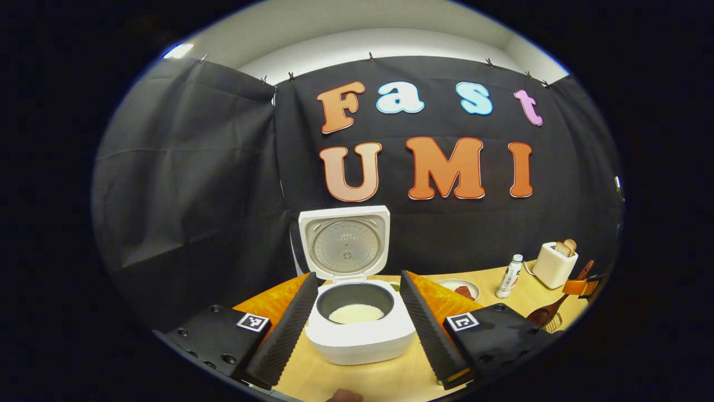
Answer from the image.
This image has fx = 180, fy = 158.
What's the distance from my viewpoint to the spot at (318, 167)?

Looks like 0.948 meters.

What's the distance from my viewpoint to the white rice cooker at (360, 335)?

Looks like 0.259 meters.

What's the distance from my viewpoint to the spot at (285, 228)?

Looks like 1.019 meters.

What's the distance from my viewpoint to the spot at (357, 103)?

Looks like 0.789 meters.

What's the distance from my viewpoint to the spot at (343, 97)?

Looks like 0.829 meters.

